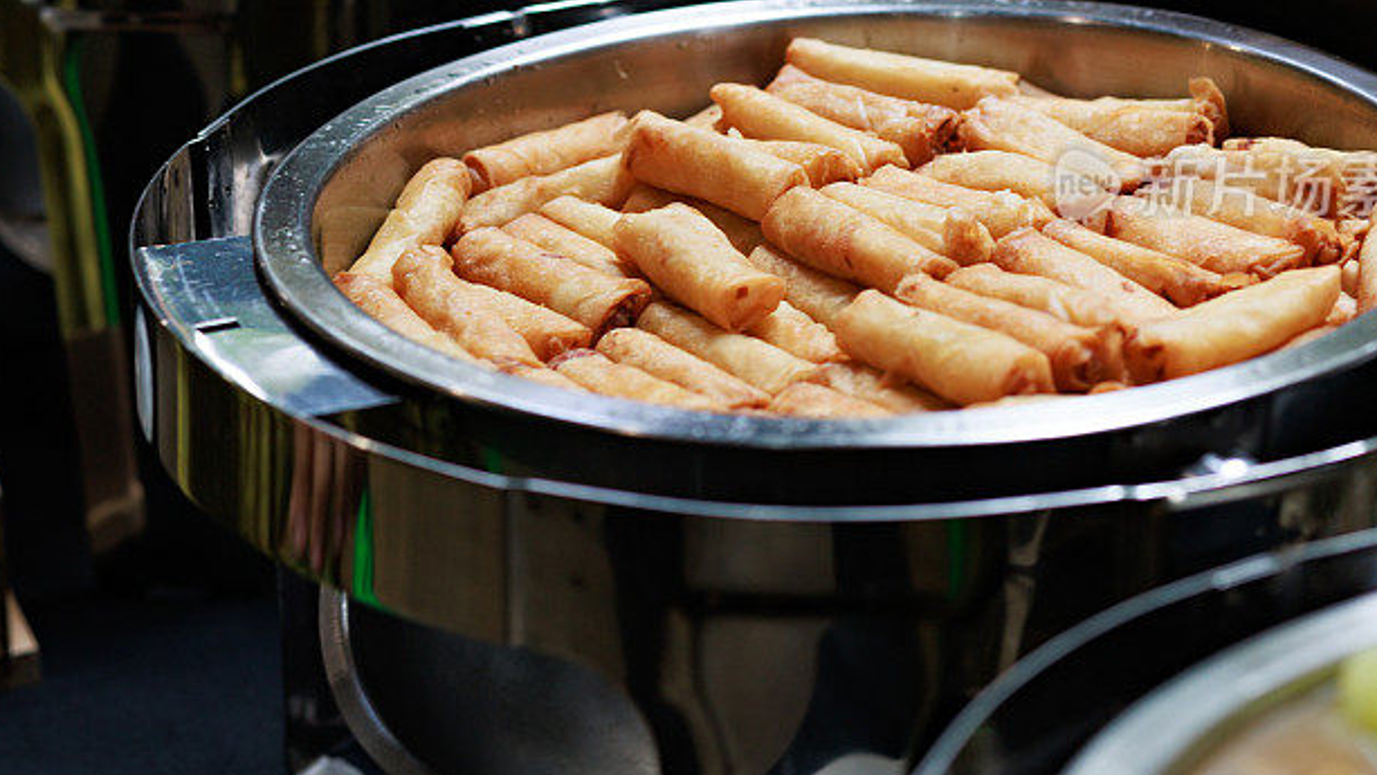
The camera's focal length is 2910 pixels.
**Can you measure the pile of spring rolls near [886, 245] to the golden fried roll near [899, 73]?**
roughly 12.7 cm

**How long is the golden fried roll near [899, 73], measured along its longest visible side?**
roughly 7.9 cm

